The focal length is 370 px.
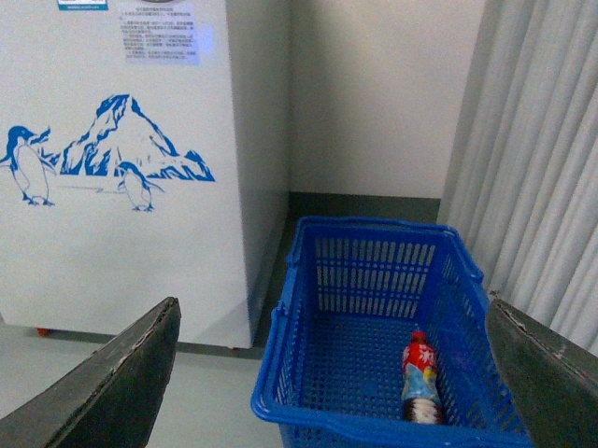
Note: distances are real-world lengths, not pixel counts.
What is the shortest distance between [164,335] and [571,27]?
26.34 inches

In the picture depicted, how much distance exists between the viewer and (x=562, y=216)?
1.775 feet

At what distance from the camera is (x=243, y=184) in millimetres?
572

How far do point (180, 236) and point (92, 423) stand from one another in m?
0.553

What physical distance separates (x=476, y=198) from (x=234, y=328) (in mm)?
641

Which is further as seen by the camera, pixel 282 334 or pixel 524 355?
pixel 282 334

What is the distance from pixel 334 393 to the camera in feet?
2.269

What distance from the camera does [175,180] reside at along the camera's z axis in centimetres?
54.4

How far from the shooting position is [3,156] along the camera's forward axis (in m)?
0.545

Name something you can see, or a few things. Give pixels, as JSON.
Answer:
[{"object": "blue basket", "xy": [375, 227]}]

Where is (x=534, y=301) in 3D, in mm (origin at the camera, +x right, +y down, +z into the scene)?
(400, 123, 627)

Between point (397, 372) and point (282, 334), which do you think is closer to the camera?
point (282, 334)

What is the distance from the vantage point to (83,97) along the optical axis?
0.494 m

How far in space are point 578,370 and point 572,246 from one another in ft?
1.804

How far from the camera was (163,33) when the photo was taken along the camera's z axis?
1.455ft

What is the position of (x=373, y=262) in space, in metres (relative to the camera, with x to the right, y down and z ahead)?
(0.154, 0.071, 0.777)

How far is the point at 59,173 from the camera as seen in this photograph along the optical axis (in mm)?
552

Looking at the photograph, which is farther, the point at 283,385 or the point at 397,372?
the point at 397,372
